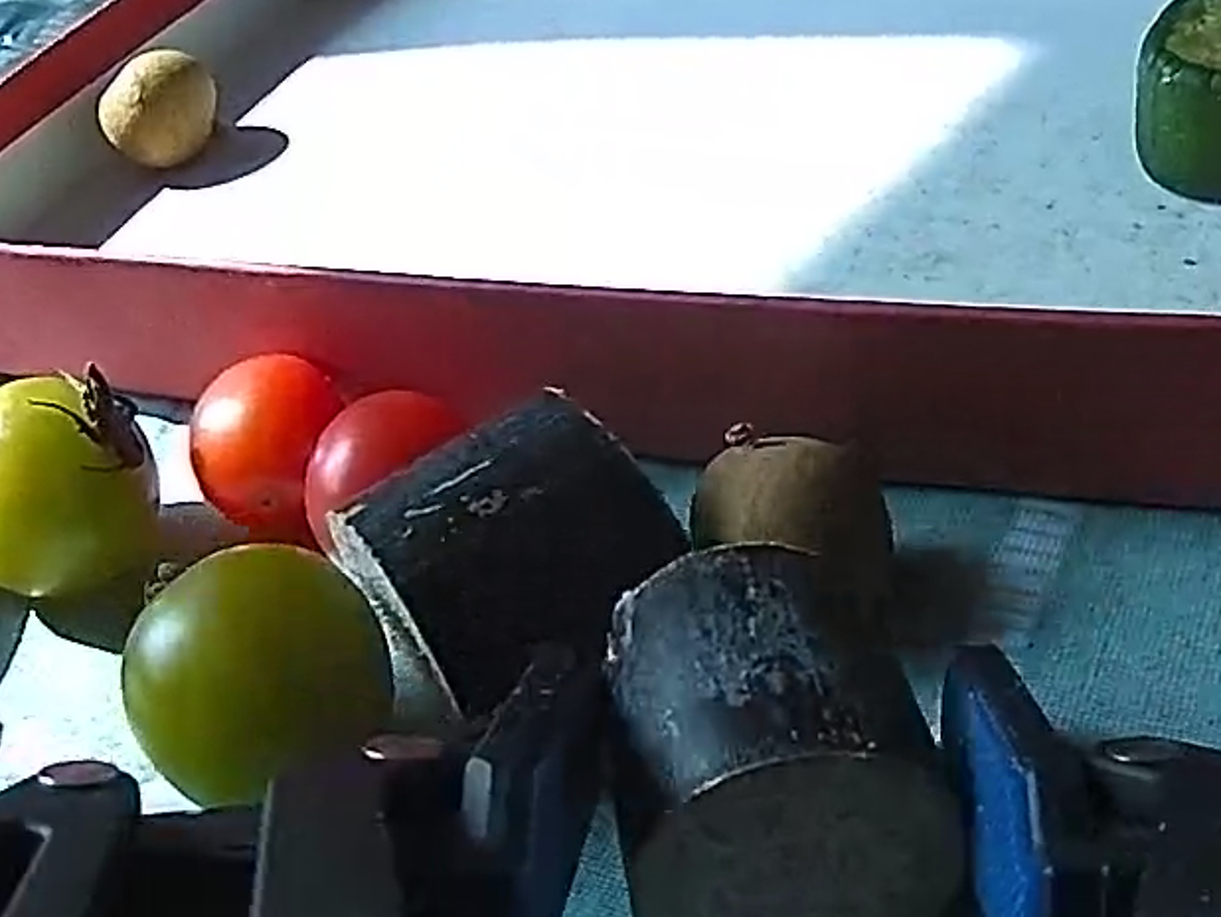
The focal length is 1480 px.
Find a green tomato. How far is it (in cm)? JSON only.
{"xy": [253, 663], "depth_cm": 16.1}
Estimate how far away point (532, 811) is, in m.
0.099
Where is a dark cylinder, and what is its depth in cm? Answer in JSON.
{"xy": [781, 779], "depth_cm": 11.8}
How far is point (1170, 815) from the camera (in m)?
0.087
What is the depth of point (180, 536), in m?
0.221
